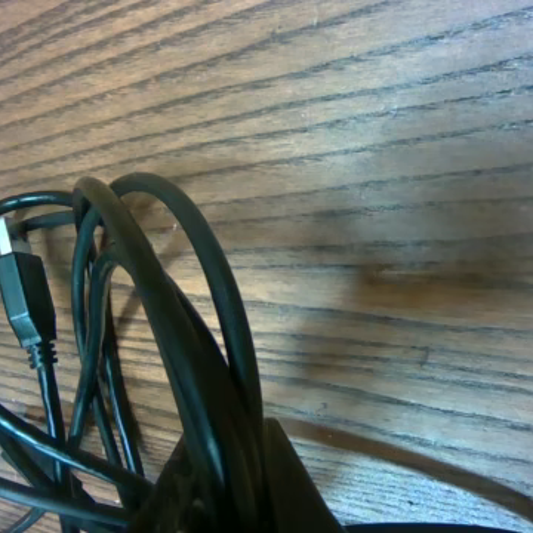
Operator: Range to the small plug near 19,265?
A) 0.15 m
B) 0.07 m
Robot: A
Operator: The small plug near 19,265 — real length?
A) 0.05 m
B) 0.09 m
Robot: A
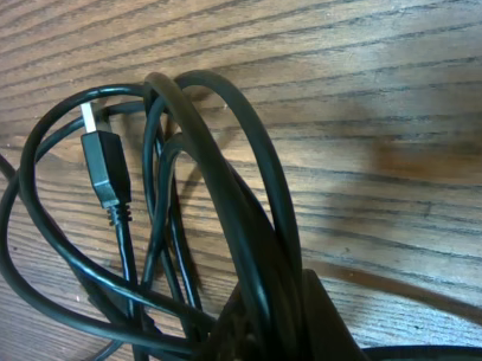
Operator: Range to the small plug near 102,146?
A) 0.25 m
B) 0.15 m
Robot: B
